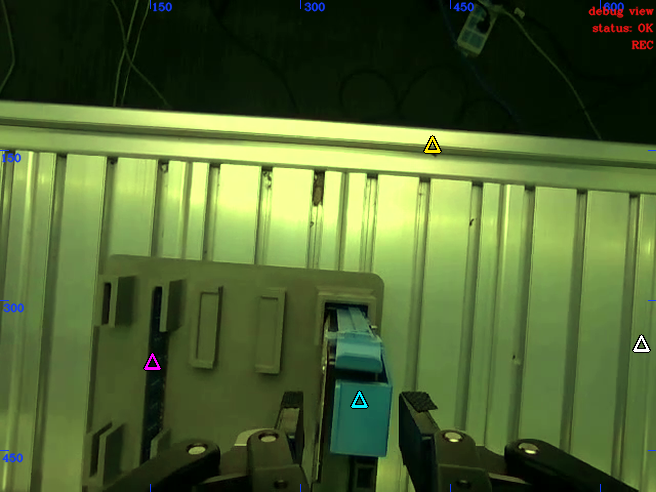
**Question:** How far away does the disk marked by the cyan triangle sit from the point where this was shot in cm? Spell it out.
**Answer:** Fifteen centimetres.

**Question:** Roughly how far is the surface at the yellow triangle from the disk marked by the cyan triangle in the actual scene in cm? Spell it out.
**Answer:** Twenty-two centimetres.

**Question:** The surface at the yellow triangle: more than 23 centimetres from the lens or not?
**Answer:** Yes.

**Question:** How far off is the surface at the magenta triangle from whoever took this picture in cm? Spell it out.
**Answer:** Twenty-eight centimetres.

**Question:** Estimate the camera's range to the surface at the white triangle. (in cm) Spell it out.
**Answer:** Thirty centimetres.

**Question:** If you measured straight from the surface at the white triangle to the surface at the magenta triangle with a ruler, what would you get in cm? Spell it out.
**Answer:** Thirty-six centimetres.

